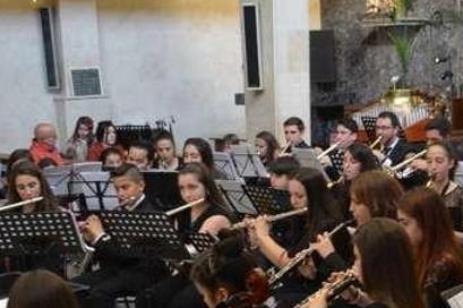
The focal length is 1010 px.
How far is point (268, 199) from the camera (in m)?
7.320
